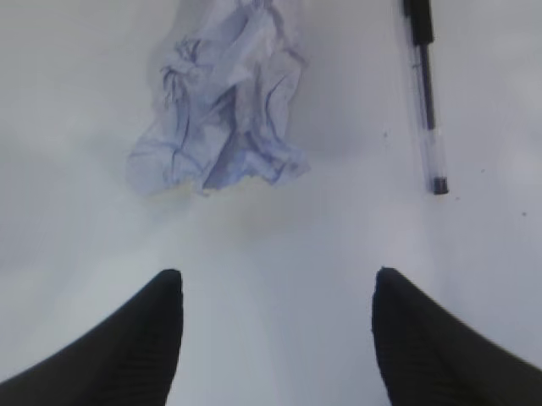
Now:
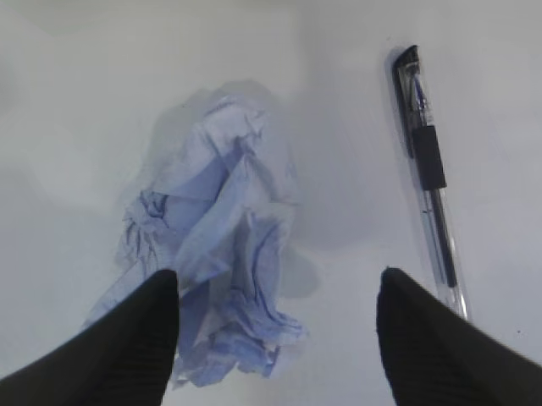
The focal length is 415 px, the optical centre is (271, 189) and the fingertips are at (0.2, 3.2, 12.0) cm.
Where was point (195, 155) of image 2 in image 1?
[222, 4]
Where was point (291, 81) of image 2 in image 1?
out of view
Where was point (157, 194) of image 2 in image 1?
[190, 41]
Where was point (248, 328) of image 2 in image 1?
[260, 145]
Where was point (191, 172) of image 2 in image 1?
[218, 18]
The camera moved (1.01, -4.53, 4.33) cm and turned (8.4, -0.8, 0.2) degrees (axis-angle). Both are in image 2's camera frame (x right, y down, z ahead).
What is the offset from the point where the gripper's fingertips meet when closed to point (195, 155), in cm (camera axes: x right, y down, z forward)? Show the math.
Same point in image 1: (222, 4)
Lens distortion: small
Without the rotation = (222, 4) rotated by (-8.4, 0.8, -0.2) degrees = (230, 73)
Parallax in y = 73 - 155 = -82 px
Pixels from centre = 73 - 189 = -116 px
Depth = (focal length · move down - pixels from centre · move ahead) / parallax = (415 · (-4.53) - (-116) · 4.33) / (-82) = (-1879.95 - (-502.28)) / (-82) = -1377.67 / (-82) = 16.8 cm
Right of the camera = (x - centre x) · depth / focal length = (195 - 271) · 16.8 / 415 = -3.1 cm
Down from the camera = (y - centre y) · depth / focal length = (155 - 189) · 16.8 / 415 = -1.4 cm
From the fingertips = (right, down, depth) - fingertips = (-3.1, -1.4, 16.8) - (0.2, 3.2, 12.0) = (-3.3, -4.6, 4.8) cm
Between the fingers? no
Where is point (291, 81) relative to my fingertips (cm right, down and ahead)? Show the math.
Same point in image 1: out of view, so can't triangulate
Depth by eye ≈ 19.6 cm
Right of the camera = (x - centre x) · depth / focal length = (291 - 271) · 19.6 / 415 = 0.9 cm
Down from the camera = (y - centre y) · depth / focal length = (81 - 189) · 19.6 / 415 = -5.1 cm
From the fingertips = (right, down, depth) - fingertips = (0.9, -5.1, 19.6) - (0.2, 3.2, 12.0) = (0.7, -8.3, 7.6) cm
Between the fingers? no
